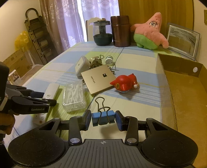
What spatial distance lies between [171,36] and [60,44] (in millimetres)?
2027

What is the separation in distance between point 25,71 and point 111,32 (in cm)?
142.1

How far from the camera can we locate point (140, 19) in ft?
1.46

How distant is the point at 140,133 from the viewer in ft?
0.49

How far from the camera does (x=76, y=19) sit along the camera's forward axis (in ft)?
4.25

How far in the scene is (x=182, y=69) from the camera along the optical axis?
0.862ft

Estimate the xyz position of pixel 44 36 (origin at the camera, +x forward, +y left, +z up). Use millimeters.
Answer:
(1662, 1320, 1190)

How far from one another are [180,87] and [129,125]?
0.869 feet

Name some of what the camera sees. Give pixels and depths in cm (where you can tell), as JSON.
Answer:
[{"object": "glass teapot", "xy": [102, 33]}, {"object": "red bird toy", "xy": [123, 84], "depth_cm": 22.5}, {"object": "open cardboard box", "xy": [181, 80], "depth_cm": 25.1}, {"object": "blue binder clip", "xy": [103, 117], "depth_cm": 13.0}, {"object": "pink plush star", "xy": [150, 32], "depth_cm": 38.2}, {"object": "gold flat box", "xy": [98, 79], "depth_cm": 27.8}]

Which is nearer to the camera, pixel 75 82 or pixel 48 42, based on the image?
pixel 75 82

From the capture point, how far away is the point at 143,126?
8.6 centimetres

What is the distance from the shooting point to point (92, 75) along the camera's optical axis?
286 millimetres

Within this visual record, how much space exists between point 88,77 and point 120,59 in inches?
7.50

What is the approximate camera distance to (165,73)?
18.3cm

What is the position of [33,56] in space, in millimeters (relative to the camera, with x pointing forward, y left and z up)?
(1527, 1417, 678)

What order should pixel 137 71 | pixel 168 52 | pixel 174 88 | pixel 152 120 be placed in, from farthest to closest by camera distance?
pixel 168 52 > pixel 137 71 > pixel 174 88 > pixel 152 120

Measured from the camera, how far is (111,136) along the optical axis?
170 millimetres

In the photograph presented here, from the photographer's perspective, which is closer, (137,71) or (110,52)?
(137,71)
